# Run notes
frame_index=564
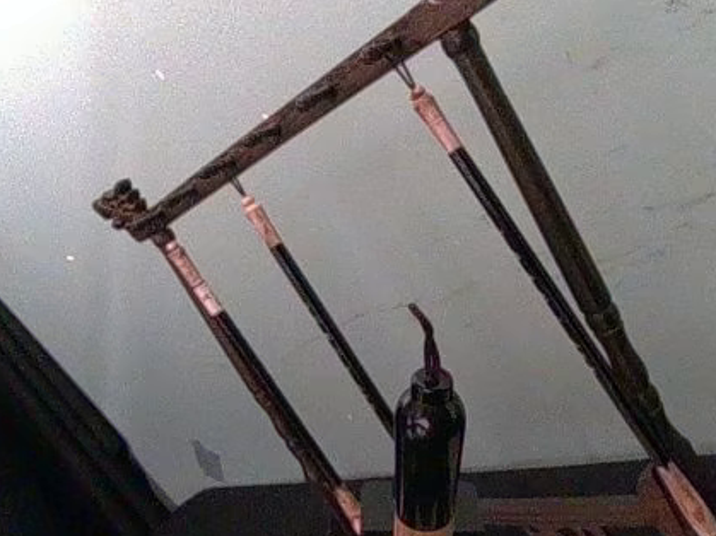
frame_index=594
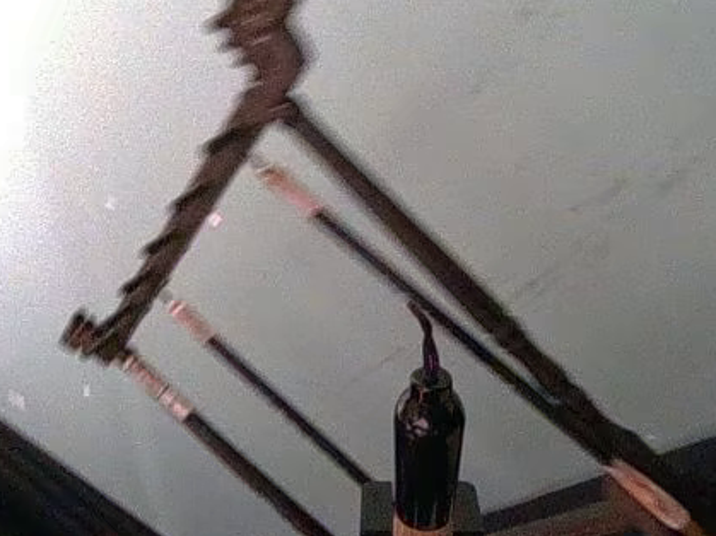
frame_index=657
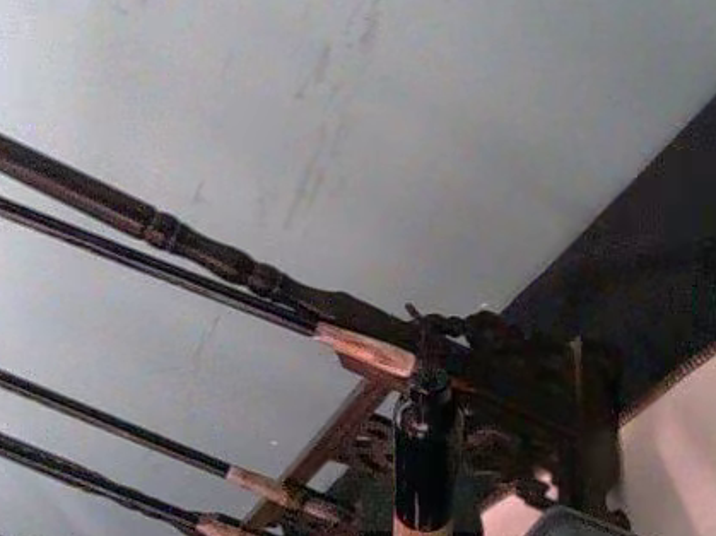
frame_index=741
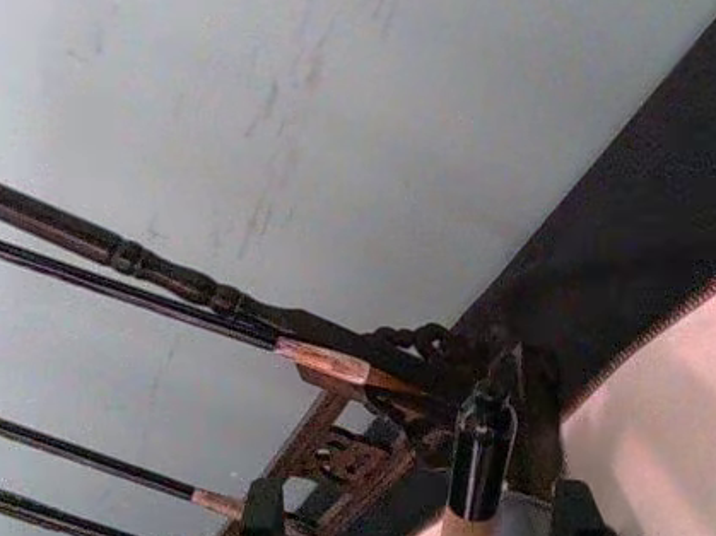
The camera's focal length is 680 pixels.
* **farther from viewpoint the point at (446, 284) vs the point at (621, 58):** The point at (446, 284).
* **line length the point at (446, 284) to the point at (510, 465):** 19.9 centimetres.
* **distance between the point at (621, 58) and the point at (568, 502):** 27.1 centimetres.
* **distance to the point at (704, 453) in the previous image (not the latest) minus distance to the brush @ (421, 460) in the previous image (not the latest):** 10.2 centimetres.
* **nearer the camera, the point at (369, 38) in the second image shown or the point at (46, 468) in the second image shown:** The point at (369, 38) in the second image shown.
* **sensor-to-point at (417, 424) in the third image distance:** 12.0 centimetres.
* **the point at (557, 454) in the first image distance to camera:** 54.3 centimetres.
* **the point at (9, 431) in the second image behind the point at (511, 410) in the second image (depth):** 50.2 centimetres.
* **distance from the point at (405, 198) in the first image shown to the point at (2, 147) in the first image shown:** 52.7 centimetres.
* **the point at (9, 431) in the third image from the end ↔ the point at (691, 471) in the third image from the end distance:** 96.3 centimetres.
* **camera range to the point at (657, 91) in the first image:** 36.1 centimetres.
